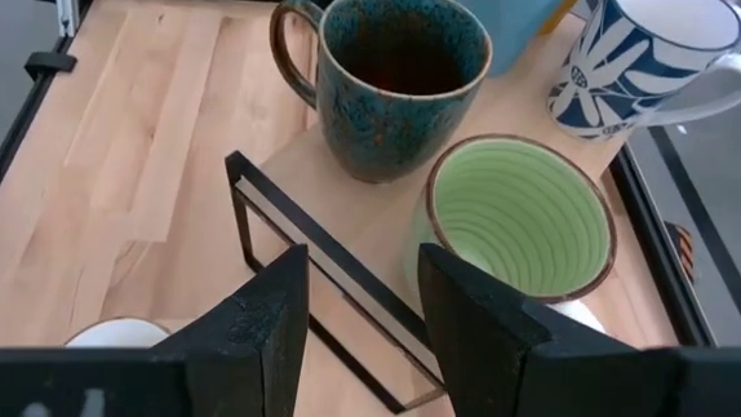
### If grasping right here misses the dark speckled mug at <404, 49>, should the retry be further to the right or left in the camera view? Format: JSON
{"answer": "right"}

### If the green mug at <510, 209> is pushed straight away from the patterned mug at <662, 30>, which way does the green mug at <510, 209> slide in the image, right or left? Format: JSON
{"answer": "left"}

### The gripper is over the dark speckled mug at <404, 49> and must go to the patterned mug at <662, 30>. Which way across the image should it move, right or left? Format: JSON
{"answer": "right"}

